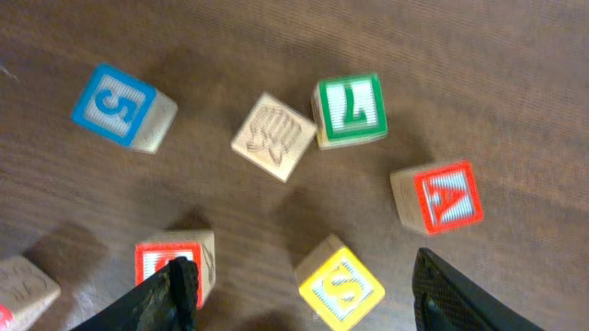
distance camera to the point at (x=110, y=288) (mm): 165
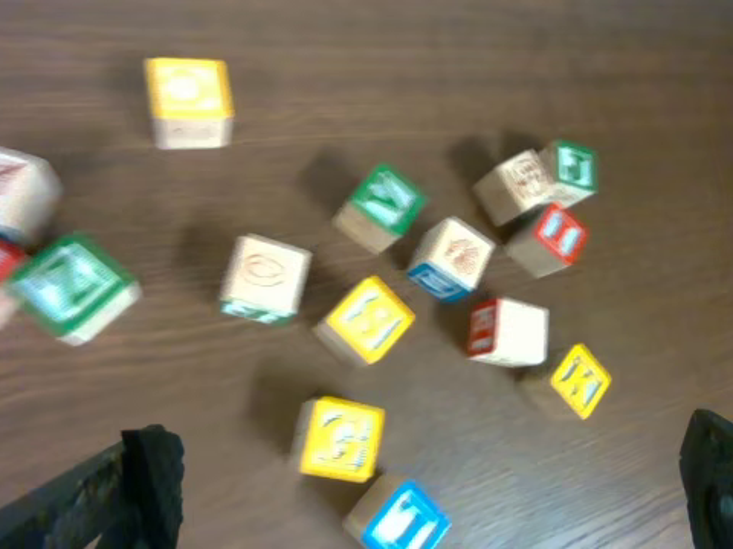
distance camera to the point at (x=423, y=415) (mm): 262
